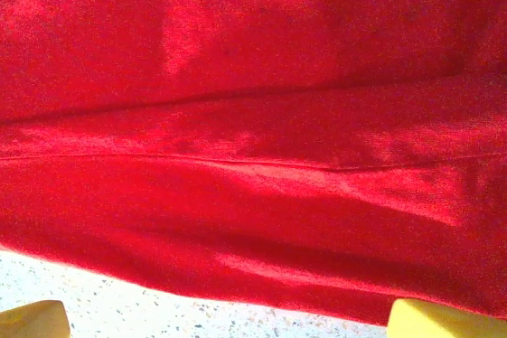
How far must the end effector move forward until its tips are level with the red cloth at pixel column 267, row 135? No need to be exact.
10 cm
In the robot's wrist image, does the tool tip move up or down to aim at the red cloth at pixel column 267, row 135?
up
sideways move needed to align with the red cloth at pixel column 267, row 135? No need to be exact.
right by 2 cm
